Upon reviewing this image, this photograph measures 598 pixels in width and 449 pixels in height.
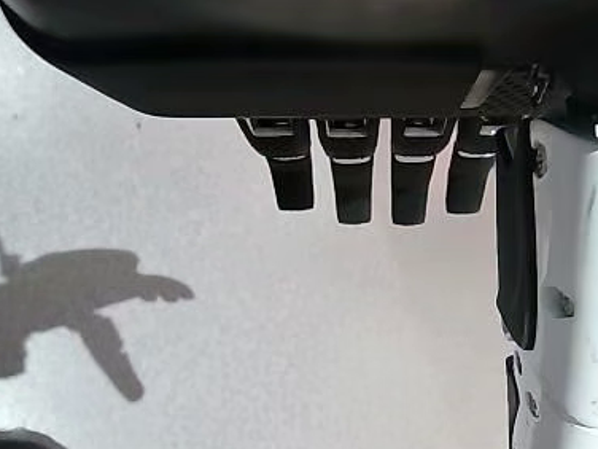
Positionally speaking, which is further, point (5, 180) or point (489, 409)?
point (489, 409)

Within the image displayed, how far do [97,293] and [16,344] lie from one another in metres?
0.082

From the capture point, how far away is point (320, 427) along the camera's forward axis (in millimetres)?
649

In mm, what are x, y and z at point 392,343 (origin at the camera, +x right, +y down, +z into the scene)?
(136, 175, 739)

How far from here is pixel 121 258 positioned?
59.0cm

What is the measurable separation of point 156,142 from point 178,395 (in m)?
0.289

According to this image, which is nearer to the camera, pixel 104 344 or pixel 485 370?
pixel 104 344

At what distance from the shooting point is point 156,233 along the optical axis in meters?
0.615

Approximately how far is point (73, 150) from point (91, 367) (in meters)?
0.226

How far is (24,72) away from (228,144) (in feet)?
0.716

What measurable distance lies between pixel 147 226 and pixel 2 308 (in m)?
0.154

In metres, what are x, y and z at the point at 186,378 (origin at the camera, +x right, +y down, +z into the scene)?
(-0.121, 0.170, 0.588)

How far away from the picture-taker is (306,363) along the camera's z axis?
66.1 cm

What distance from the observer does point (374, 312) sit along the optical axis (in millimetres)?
736

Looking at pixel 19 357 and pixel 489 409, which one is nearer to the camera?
pixel 19 357

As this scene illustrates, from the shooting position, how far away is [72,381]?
53.8 centimetres

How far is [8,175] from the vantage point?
562 mm

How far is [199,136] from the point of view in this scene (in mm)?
673

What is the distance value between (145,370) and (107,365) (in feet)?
0.121

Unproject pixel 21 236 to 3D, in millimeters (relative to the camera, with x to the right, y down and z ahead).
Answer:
(-263, 13, 553)

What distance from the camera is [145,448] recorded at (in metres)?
0.551
